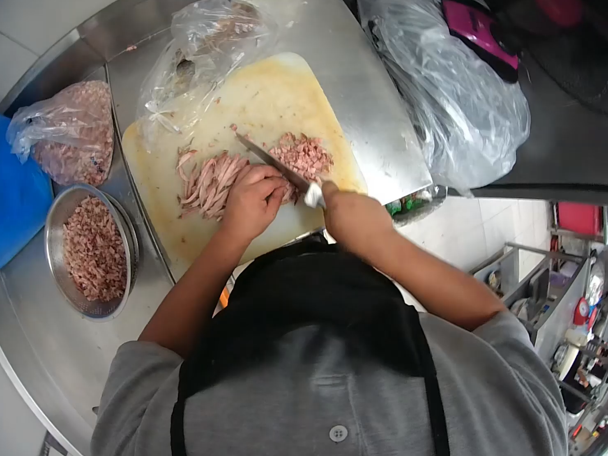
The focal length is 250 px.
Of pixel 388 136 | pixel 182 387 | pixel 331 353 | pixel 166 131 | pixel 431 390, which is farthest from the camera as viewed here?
pixel 388 136

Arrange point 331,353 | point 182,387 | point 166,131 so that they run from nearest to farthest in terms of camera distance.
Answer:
1. point 182,387
2. point 331,353
3. point 166,131

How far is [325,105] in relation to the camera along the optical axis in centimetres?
43.0

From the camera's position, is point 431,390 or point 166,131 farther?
point 166,131

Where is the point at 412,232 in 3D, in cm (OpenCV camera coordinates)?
(63.8, 2.3, 138.7)

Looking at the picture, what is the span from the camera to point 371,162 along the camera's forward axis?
48.1 cm

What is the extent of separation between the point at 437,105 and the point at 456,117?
0.158 ft

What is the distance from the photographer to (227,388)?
0.17 metres

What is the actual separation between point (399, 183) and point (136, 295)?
23.80 inches

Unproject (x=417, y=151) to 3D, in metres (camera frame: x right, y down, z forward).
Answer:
(0.251, -0.170, 0.503)

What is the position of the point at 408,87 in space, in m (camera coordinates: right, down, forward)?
(0.230, -0.308, 0.456)

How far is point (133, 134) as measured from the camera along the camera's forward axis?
1.222ft

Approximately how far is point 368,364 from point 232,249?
0.821 ft

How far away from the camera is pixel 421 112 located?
1.514 ft

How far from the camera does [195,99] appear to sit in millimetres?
387

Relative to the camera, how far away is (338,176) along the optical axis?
446mm

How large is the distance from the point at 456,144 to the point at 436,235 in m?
1.06

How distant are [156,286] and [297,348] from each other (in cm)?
38.1

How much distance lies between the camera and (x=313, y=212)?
461mm

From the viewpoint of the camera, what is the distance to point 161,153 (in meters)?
0.39

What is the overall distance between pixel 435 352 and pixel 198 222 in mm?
399

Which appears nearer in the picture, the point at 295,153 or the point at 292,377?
the point at 292,377

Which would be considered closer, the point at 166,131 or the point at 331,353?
the point at 331,353
